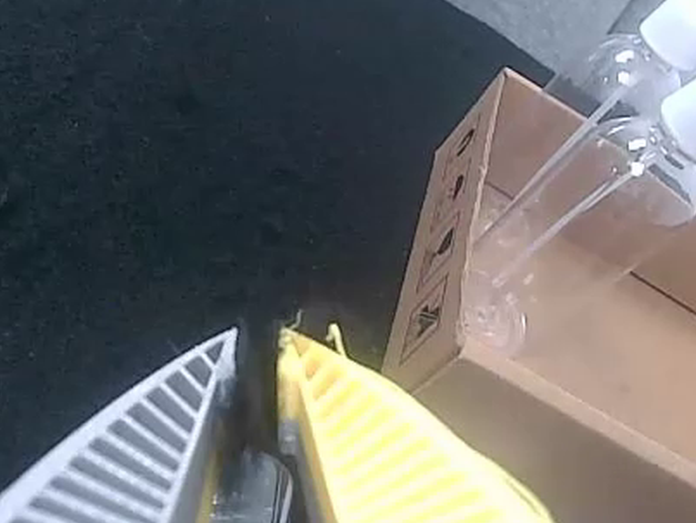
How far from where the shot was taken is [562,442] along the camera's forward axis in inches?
8.89

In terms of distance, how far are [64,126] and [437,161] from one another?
0.529 ft

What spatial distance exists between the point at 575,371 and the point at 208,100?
0.18m

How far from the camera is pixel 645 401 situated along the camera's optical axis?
32.4 cm

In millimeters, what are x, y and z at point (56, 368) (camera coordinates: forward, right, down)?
(214, -79, 29)

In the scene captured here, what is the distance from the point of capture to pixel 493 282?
310 millimetres

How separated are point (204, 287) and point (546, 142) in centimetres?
16.3

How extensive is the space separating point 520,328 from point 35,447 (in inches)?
7.19

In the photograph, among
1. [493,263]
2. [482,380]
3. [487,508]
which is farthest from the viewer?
[493,263]

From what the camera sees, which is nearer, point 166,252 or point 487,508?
point 487,508

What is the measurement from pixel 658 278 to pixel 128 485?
31.3cm

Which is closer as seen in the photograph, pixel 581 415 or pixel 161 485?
pixel 161 485

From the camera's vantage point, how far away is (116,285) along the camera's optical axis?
0.782ft

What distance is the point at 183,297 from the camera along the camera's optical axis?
24.7cm

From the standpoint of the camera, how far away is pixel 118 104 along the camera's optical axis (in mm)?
286

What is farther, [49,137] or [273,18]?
[273,18]

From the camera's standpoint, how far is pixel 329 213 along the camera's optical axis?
303 mm

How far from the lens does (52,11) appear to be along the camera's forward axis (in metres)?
0.30

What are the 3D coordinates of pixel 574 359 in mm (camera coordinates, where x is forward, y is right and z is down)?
(317, 90, 39)

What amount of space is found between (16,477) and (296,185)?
0.15m

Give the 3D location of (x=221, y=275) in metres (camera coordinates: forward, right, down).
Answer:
(0.260, -0.042, 0.005)

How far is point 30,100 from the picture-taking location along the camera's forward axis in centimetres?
26.7

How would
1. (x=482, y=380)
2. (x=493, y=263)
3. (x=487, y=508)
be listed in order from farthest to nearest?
(x=493, y=263) → (x=482, y=380) → (x=487, y=508)
